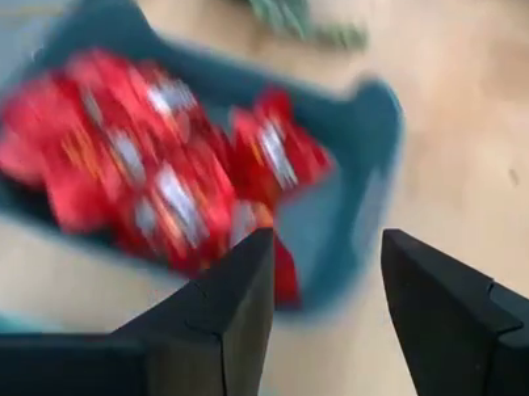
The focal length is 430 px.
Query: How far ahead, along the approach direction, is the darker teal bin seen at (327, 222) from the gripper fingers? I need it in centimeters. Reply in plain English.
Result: Ignoring sideways offset, the darker teal bin seen at (327, 222) is ahead of the fingertips along the tool axis by 15.6 centimetres.
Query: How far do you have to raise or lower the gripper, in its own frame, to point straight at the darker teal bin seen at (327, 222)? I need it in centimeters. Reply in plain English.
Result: The up/down offset of the darker teal bin seen at (327, 222) from the tool axis, in the end effector's frame, is 7.1 centimetres down.
